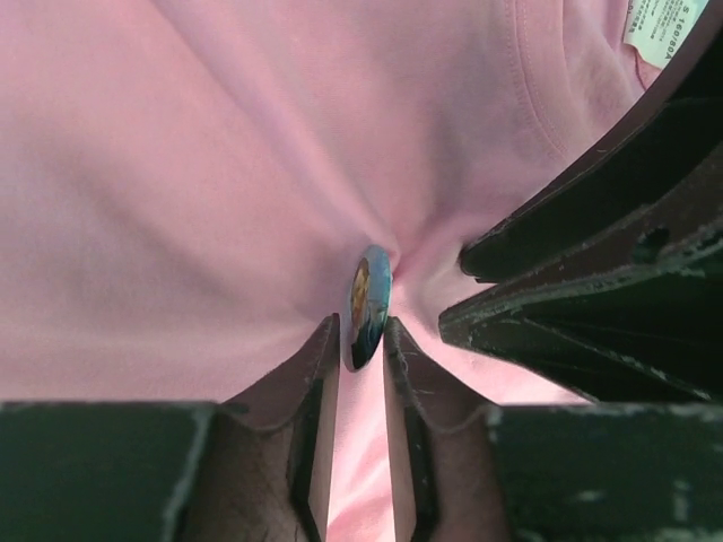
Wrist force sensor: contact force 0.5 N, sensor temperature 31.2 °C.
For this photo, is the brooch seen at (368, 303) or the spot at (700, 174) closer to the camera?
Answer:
The spot at (700, 174).
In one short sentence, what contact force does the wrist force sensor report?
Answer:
The reported contact force is 0.5 N.
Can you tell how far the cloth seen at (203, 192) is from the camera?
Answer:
14.2 centimetres.
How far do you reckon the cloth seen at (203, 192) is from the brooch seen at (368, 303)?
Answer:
6.4 centimetres.
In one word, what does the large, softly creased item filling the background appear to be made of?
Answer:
Fabric
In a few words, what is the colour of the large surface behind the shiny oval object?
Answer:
Light pink
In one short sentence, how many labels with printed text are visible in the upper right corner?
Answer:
There is one label with printed text visible.
